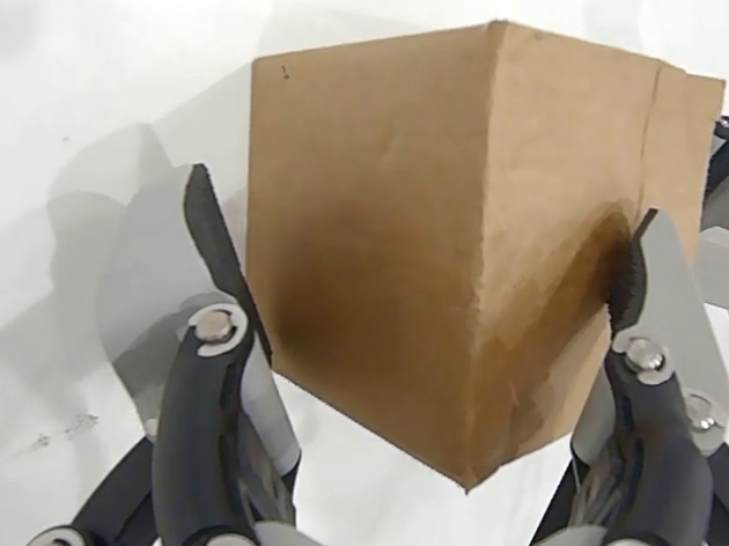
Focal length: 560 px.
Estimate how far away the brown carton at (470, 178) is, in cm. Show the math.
True span ~ 8.2 cm
Edge pixels: (421, 462), (498, 21)
Apparent span = sqrt((498 - 421)**2 + (462 - 21)**2) = 448 px
Distance from the camera = focal length * true span / apparent span = 560 * 8.2 / 448 = 10.2 cm
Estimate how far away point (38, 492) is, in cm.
11.9
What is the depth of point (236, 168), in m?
0.143
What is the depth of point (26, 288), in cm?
11.3
